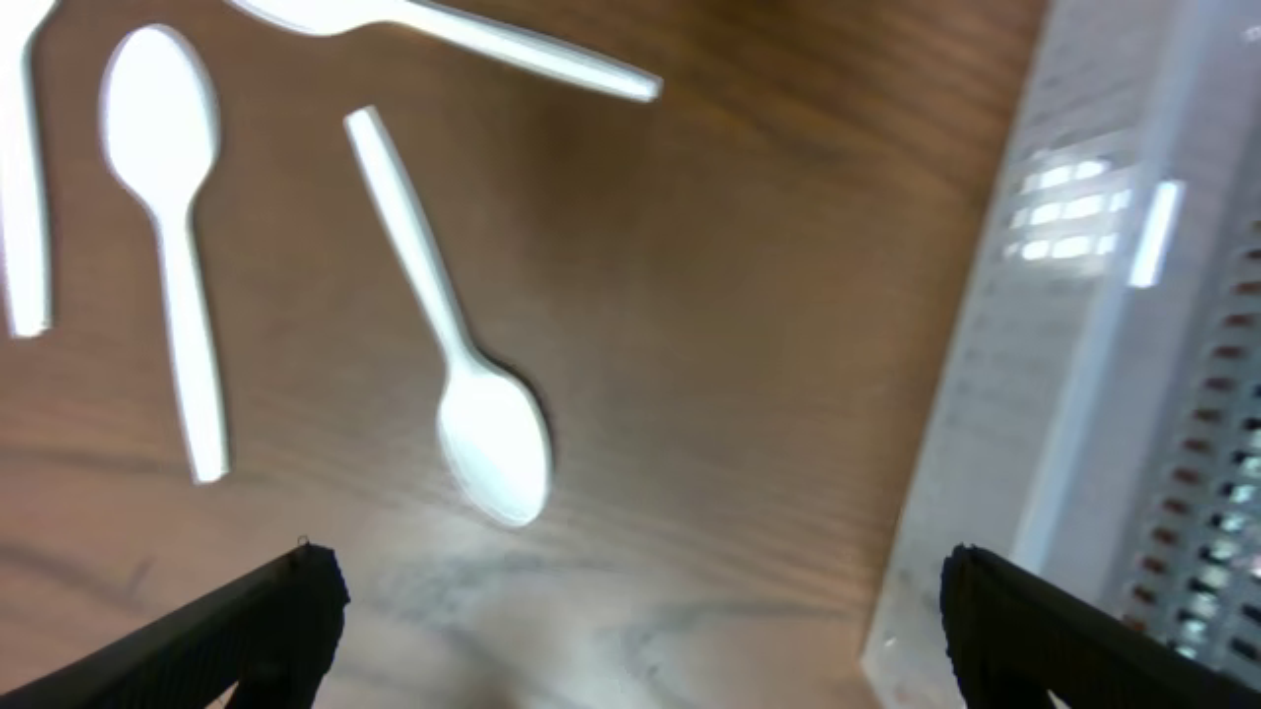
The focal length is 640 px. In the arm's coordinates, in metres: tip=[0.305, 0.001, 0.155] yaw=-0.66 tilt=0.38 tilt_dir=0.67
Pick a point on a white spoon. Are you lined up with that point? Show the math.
White spoon: pixel (448, 28)
Going straight down, the gripper lands at: (593, 401)
Error right in the picture ≈ -0.056 m
Error up in the picture ≈ 0.144 m
Picture right, in the arm's axes = (cos(yaw), sin(yaw)) = (cos(-0.66), sin(-0.66)) = (0.790, -0.613)
Picture up, in the arm's axes = (-sin(yaw), cos(yaw)) = (0.613, 0.790)
Move = error right × picture right + error up × picture up = -0.056 × (0.790, -0.613) + 0.144 × (0.613, 0.790) = (0.044, 0.148) m
Target = tip + move = (0.305, 0.001) + (0.044, 0.148) = (0.349, 0.149) m
Distance to move = √(0.044² + 0.148²) = 0.154 m
Lined up (within 0.02 m)? 0.154 ≥ 0.02, so no
